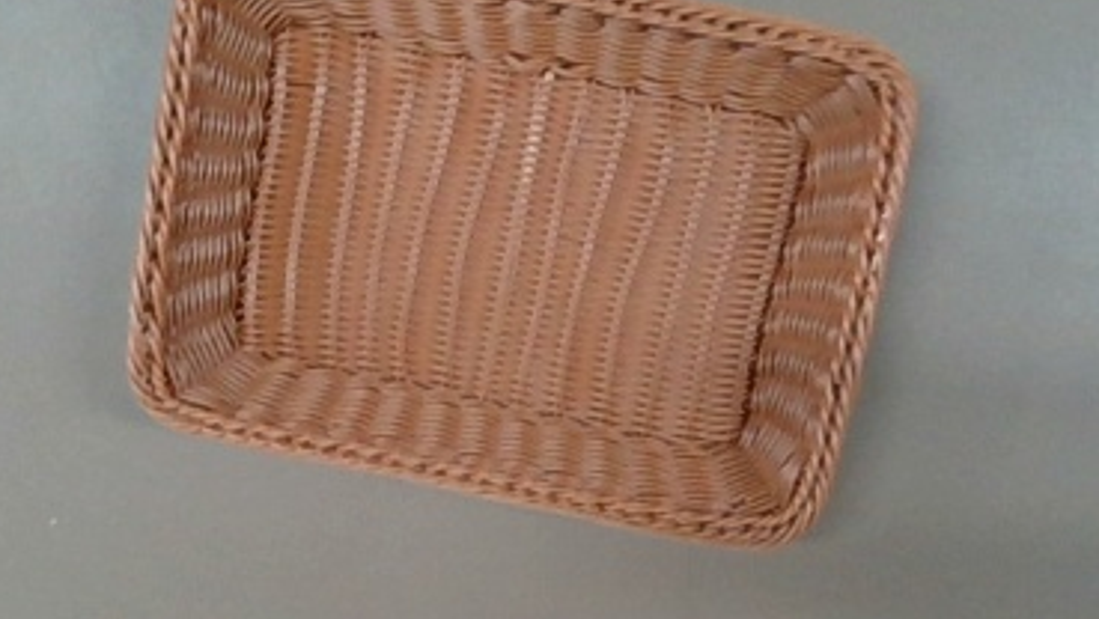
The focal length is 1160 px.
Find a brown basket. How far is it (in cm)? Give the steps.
Pixel: (519, 233)
Endpoints: (157, 154), (873, 308)
Size in the image = √((873 - 157)² + (308 - 154)²) = 732 px
Actual size ≈ 34.3 cm
Depth = focal length × actual size / size in the image = 1160 × 34.3 / 732 = 54.4 cm
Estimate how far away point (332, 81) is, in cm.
59.0
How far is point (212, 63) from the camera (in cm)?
55.0
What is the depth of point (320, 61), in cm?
58.9
